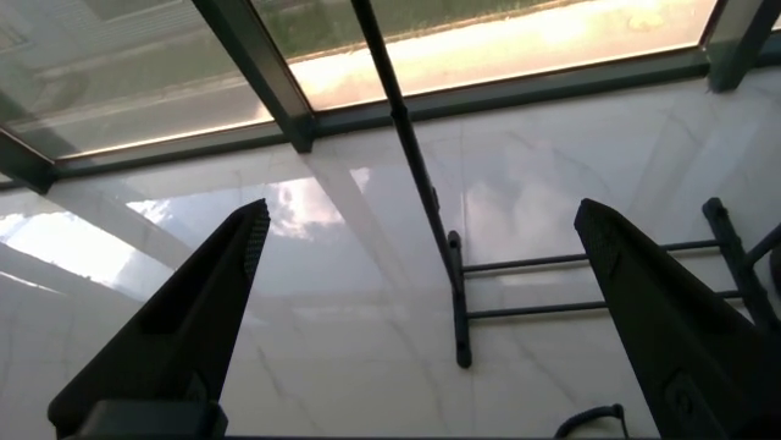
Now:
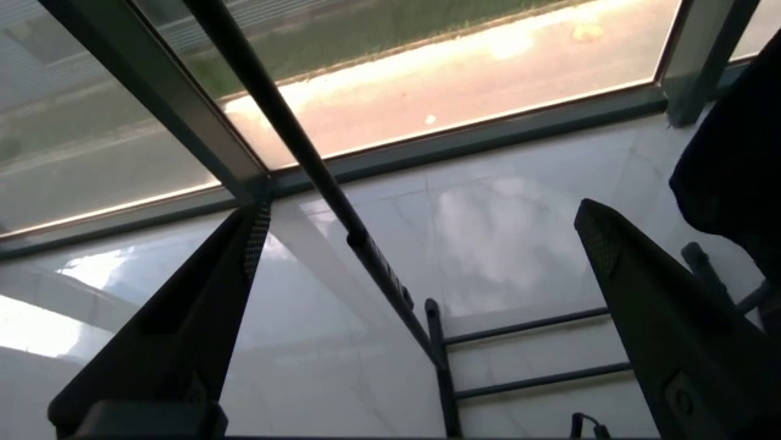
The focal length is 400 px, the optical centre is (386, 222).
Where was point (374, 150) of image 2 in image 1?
[414, 98]
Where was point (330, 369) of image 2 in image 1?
[356, 283]
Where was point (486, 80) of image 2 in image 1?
[528, 35]
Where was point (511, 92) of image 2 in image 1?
[552, 49]
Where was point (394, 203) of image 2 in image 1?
[429, 146]
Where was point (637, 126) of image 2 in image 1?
[674, 90]
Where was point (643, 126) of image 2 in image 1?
[680, 90]
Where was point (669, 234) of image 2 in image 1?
[691, 190]
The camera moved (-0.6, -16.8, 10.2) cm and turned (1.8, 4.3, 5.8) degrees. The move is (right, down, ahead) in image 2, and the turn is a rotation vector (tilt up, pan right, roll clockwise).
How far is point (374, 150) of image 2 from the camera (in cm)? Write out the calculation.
In image 1: (414, 98)
Lens distortion: small
Corrected for the turn = (414, 98) rotated by (-1.8, -4.3, -5.8) degrees = (372, 111)
Disparity in y = 111 − 150 = -39 px
Pixels from centre = 111 − 222 = -111 px
Depth = (focal length × move down − pixels from centre × move ahead) / disparity = (400 × (-16.8) − (-111) × 10.2) / (-39) = (-6720 − (-1132.2)) / (-39) = -5587.8 / (-39) = 143.3 cm
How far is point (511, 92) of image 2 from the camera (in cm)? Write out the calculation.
In image 1: (552, 49)
Lens distortion: small
Corrected for the turn = (552, 49) rotated by (-1.8, -4.3, -5.8) degrees = (499, 54)
Disparity in y = 54 − 92 = -38 px
Pixels from centre = 54 − 222 = -168 px
Depth = (focal length × move down − pixels from centre × move ahead) / disparity = (400 × (-16.8) − (-168) × 10.2) / (-38) = (-6720 − (-1713.6)) / (-38) = -5006.4 / (-38) = 131.7 cm
